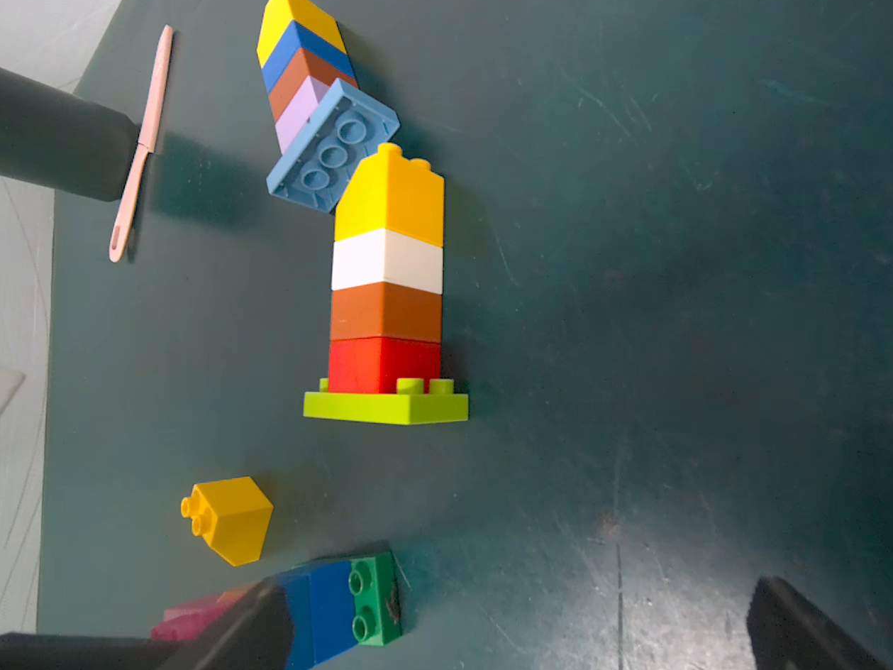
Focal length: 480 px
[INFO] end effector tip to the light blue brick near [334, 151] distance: 213 mm.
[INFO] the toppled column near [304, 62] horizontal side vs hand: Left.
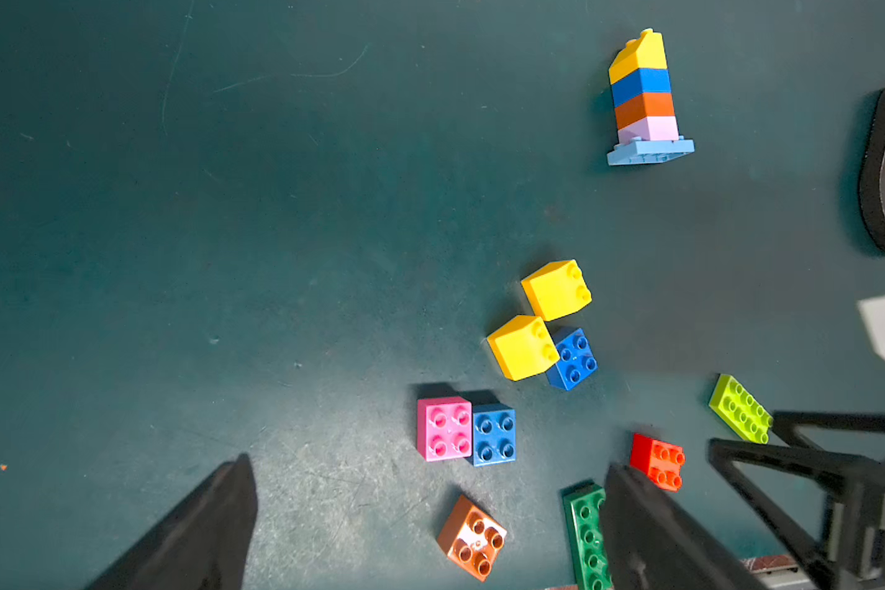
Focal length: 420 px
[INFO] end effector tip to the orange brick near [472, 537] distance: 206 mm.
